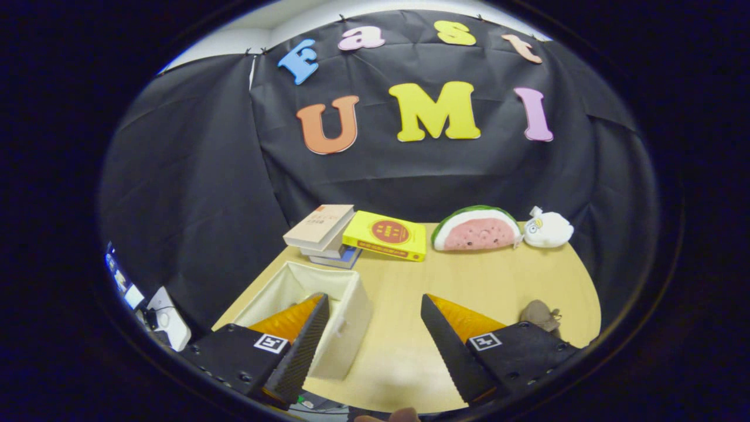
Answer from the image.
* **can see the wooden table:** YES.
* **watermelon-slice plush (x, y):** [477, 230]
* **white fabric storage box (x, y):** [345, 319]
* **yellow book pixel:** [387, 235]
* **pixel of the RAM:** Not in the image.
